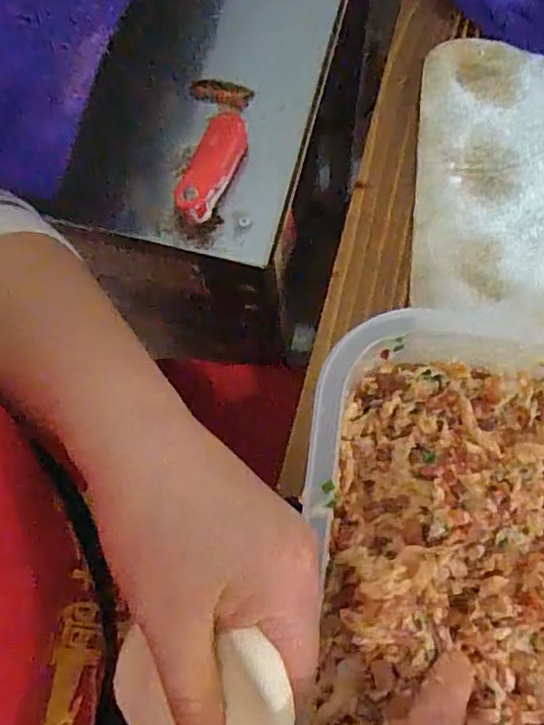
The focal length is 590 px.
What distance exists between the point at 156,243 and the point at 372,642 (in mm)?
253

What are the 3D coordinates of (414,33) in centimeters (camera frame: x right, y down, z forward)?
(11.6, -26.5, 48.4)

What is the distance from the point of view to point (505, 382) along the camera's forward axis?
290 mm

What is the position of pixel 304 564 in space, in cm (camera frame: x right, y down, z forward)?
(1.2, 7.0, 20.1)

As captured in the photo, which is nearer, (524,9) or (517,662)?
(517,662)

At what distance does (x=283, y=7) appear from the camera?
3.299ft

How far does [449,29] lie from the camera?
0.466 metres

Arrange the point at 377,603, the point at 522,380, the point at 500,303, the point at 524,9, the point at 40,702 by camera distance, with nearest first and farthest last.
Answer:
the point at 377,603, the point at 40,702, the point at 522,380, the point at 500,303, the point at 524,9

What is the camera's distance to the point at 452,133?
433 millimetres

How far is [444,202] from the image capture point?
1.345ft

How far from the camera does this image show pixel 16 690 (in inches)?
9.53

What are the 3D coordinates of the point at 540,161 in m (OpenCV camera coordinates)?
(0.192, -0.142, 0.417)

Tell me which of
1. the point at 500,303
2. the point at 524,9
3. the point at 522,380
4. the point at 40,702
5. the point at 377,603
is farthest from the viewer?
the point at 524,9

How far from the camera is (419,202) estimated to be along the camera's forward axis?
413 mm

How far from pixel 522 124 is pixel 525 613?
342 mm

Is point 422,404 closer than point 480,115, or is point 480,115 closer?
point 422,404

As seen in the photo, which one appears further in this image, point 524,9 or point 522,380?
point 524,9

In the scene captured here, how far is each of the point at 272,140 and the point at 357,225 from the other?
912 mm

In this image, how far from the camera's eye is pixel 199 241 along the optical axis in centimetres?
35.9

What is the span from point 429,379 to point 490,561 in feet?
0.294

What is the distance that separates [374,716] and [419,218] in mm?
308

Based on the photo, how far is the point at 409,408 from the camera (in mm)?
285

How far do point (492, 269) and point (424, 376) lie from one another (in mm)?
147
